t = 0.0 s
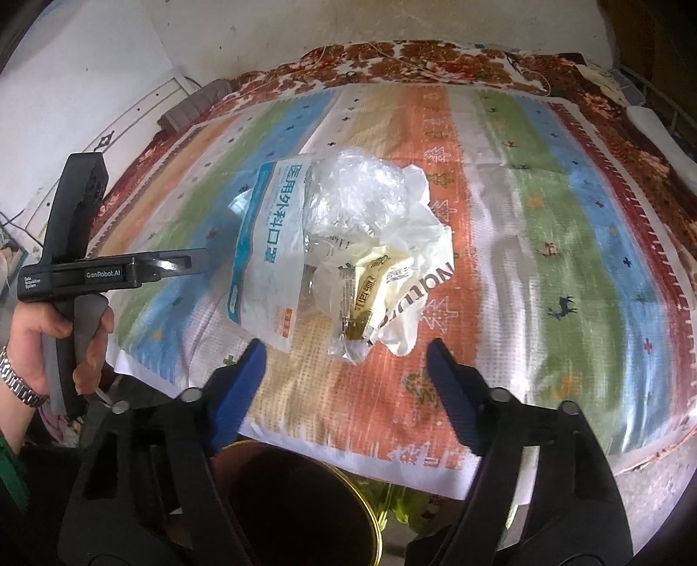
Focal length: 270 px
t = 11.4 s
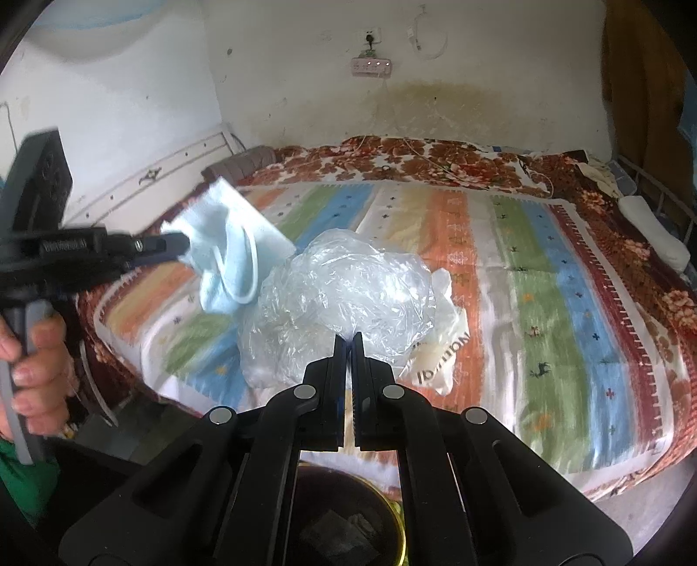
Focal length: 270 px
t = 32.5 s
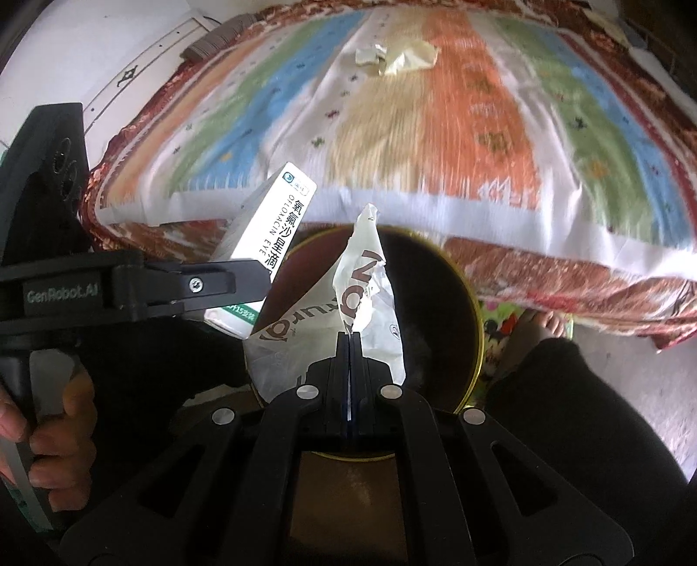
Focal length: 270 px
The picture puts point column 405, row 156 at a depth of two hundred forty-two millimetres.
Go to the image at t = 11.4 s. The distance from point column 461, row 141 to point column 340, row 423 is one thousand two hundred sixty-six millimetres.
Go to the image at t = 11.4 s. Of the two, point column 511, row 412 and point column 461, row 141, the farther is point column 461, row 141.
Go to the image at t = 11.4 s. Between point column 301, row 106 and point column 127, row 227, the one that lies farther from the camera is point column 301, row 106.
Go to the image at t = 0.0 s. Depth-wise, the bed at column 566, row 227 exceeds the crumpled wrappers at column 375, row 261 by seventy-five millimetres.
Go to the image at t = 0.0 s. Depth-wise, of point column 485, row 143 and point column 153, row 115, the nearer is point column 485, row 143.
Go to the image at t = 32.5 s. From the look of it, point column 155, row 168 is four hundred four millimetres from the camera.
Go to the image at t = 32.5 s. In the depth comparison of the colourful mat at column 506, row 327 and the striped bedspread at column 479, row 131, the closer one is the striped bedspread.
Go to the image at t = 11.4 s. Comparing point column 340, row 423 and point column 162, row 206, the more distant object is point column 162, row 206.
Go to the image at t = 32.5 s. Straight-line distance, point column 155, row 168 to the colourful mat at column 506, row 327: seven hundred fifty millimetres.
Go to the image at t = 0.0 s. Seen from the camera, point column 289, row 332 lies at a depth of two hundred twenty-three millimetres.
